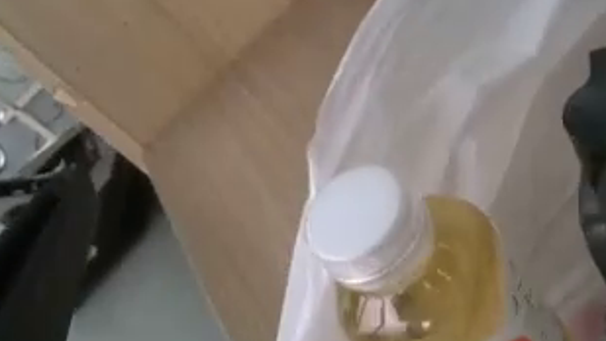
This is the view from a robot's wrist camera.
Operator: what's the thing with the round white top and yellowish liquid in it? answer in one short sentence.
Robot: it's a clear bottle with a white cap.
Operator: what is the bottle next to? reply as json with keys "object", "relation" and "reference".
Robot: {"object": "bottle", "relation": "next to", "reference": "white plastic bag"}
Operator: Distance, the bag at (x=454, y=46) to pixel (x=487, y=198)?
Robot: Approx. 3.1 inches.
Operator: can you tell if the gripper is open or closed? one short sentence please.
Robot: it's not clear from this photo, since only dark parts at the edges are visible and not the whole gripper.
